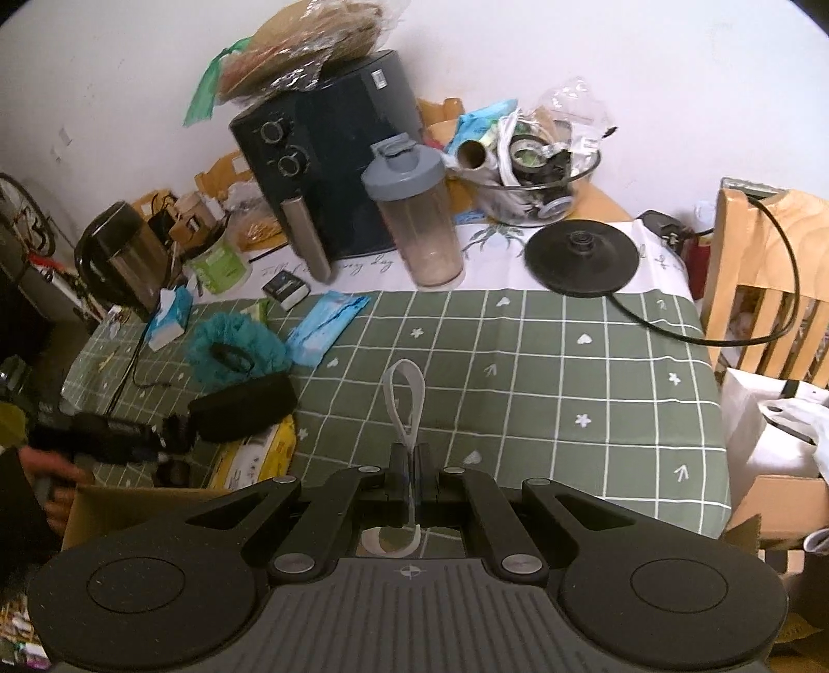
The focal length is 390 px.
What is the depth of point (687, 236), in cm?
41.9
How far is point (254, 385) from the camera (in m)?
0.40
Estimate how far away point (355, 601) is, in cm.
4.7
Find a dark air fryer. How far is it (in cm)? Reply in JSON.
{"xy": [306, 143], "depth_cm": 43.2}
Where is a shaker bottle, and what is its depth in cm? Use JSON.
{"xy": [404, 176], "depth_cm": 35.7}
